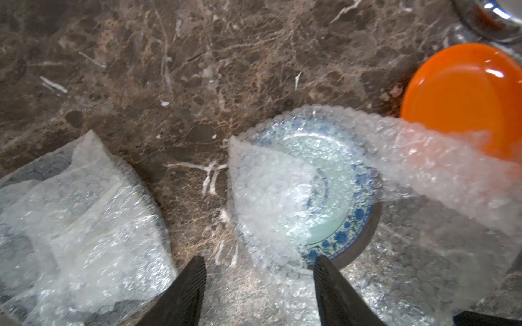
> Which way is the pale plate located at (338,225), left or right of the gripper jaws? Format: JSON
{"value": "right"}
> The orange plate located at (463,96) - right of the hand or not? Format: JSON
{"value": true}
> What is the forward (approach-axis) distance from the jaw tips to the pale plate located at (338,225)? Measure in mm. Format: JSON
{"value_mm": 80}
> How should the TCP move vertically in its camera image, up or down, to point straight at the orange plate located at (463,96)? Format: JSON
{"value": "up"}
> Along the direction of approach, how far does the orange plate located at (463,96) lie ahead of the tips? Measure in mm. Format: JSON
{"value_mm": 147}
